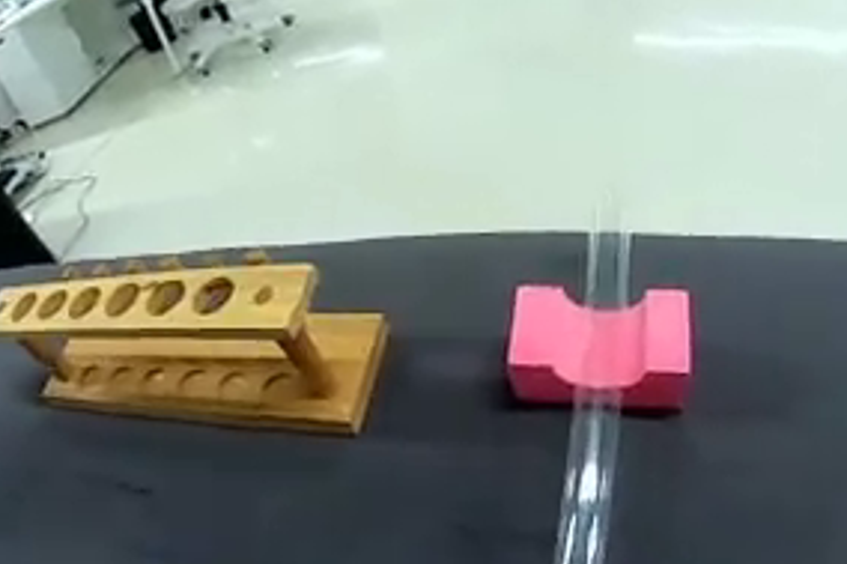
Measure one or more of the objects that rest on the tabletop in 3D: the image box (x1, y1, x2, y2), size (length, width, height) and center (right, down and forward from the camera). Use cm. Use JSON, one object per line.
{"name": "pink block", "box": [507, 286, 692, 412], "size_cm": [7.8, 4.3, 3.7], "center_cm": [8.1, 3.3, 27.7]}

